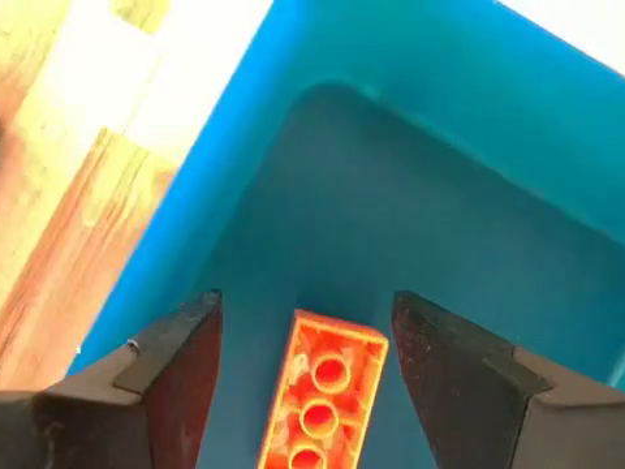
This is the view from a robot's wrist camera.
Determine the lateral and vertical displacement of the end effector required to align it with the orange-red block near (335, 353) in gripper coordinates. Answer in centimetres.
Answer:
right by 1.0; down by 3.1
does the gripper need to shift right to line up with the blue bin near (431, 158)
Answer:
Yes
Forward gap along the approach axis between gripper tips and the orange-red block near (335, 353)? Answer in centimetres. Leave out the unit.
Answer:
2.5
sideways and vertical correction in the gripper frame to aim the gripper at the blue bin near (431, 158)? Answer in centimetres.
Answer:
right by 5.1; up by 2.8
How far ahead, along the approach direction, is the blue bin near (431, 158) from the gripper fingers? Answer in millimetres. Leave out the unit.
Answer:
72
